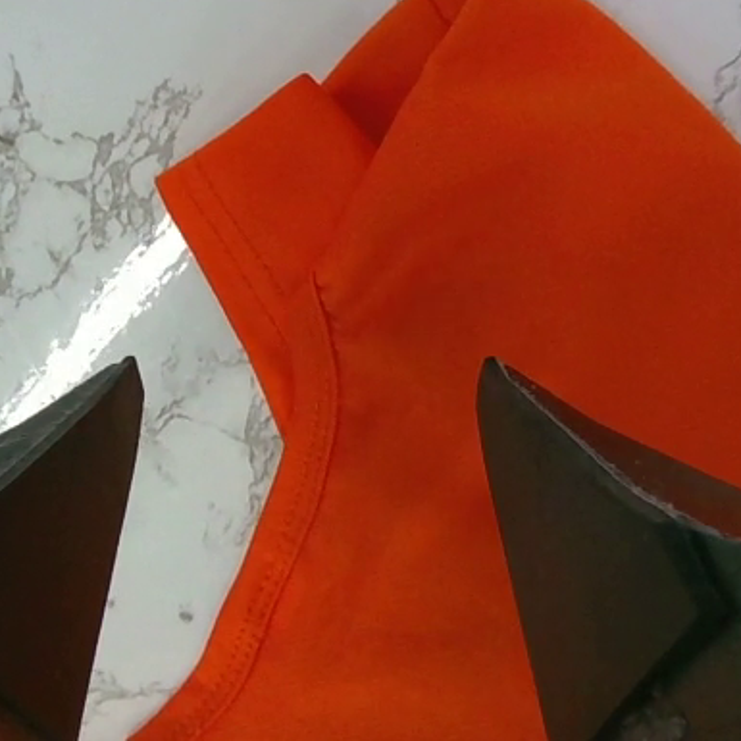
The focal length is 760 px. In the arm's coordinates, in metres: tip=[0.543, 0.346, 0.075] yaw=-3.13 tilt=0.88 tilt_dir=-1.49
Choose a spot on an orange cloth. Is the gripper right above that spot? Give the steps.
Orange cloth: pixel (501, 183)
Spot straight below the gripper: (325, 362)
Error right in the picture ≈ 0.045 m
Error up in the picture ≈ 0.045 m
Picture right, in the arm's axes = (cos(yaw), sin(yaw)) = (cos(-3.13), sin(-3.13)) = (-1.000, -0.012)
Picture up, in the arm's axes = (-sin(yaw), cos(yaw)) = (0.012, -1.000)
Move = error right · picture right + error up · picture up = 0.045 · (-1.000, -0.012) + 0.045 · (0.012, -1.000) = (-0.044, -0.046) m
Target = tip + move = (0.543, 0.346) + (-0.044, -0.046) = (0.499, 0.300) m
Distance to move = √((-0.044)² + (-0.046)²) = 0.064 m
Lined up (within 0.02 m)? 0.064 ≥ 0.02, so no
